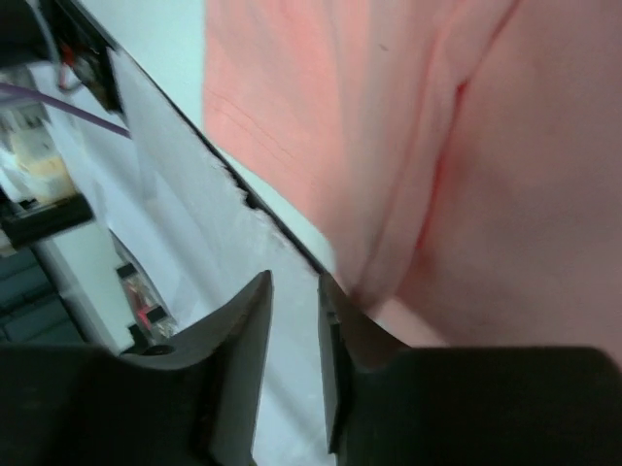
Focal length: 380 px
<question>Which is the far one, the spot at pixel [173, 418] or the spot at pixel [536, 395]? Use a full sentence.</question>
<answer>Between the spot at pixel [536, 395] and the spot at pixel [173, 418], the one that lies farther from the camera is the spot at pixel [173, 418].</answer>
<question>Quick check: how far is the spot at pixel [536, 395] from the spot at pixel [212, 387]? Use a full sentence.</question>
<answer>distance from the spot at pixel [536, 395] to the spot at pixel [212, 387] is roughly 0.052 m</answer>
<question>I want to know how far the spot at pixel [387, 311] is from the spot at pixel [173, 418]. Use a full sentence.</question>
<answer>The 3D distance between the spot at pixel [387, 311] and the spot at pixel [173, 418] comes to 0.123 m.</answer>
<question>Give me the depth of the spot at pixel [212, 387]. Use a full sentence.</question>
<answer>The distance between the lens and the spot at pixel [212, 387] is 0.066 m.</answer>
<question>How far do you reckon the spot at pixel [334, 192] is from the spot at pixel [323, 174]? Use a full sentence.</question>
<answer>Going straight from the spot at pixel [334, 192] to the spot at pixel [323, 174] covers 0.009 m.</answer>
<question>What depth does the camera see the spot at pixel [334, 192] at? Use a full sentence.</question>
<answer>The spot at pixel [334, 192] appears at a camera distance of 0.148 m.</answer>
